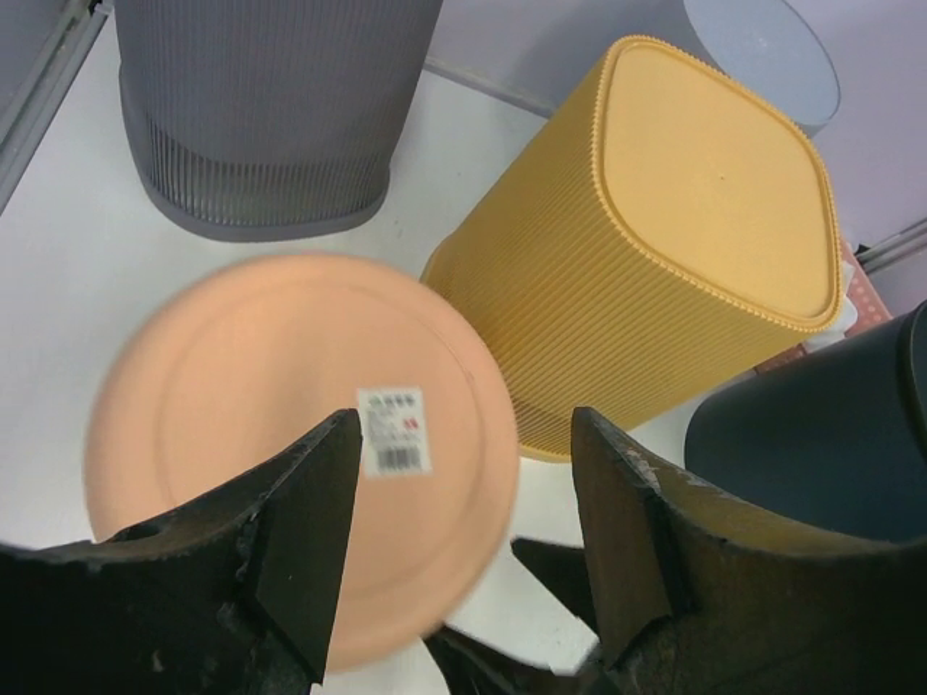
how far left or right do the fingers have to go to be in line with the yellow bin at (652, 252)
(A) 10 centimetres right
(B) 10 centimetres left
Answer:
A
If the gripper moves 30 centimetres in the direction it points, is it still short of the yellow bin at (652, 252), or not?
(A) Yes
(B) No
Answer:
B
